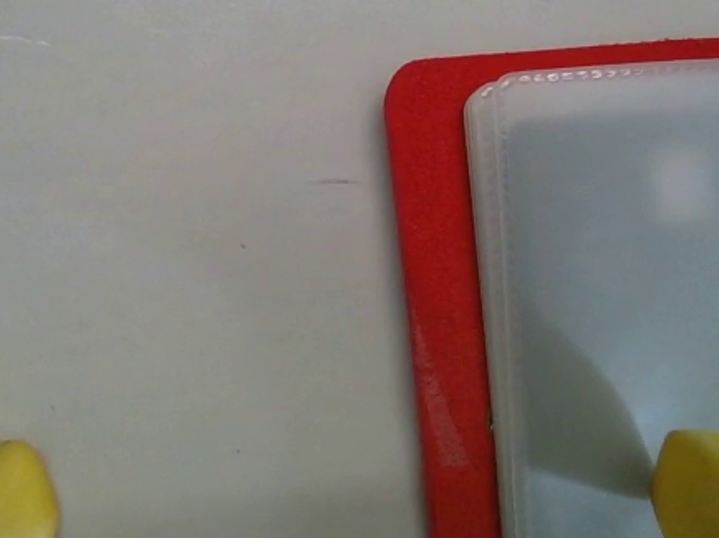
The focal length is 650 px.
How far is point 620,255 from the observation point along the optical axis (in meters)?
0.099

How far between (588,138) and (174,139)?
0.061 m

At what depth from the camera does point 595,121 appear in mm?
97

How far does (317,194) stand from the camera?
96 millimetres

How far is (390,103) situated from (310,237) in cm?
2.3

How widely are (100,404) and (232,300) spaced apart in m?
0.024

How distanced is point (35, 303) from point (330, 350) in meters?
0.043

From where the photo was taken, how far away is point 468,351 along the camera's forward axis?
0.098m

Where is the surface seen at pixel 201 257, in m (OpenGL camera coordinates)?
(-0.023, 0.002, -0.094)

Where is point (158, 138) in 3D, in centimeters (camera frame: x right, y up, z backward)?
(-2.9, 1.9, -9.2)

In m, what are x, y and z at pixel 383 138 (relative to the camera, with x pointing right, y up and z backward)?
(0.004, 0.020, -0.097)

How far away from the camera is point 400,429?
0.099 meters

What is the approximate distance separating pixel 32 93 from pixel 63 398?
4.4 centimetres

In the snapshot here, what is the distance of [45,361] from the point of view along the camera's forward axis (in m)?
0.091

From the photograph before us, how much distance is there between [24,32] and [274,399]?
6.4cm

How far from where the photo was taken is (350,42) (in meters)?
0.096

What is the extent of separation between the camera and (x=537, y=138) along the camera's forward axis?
0.096m

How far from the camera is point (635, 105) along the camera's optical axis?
9.8 centimetres
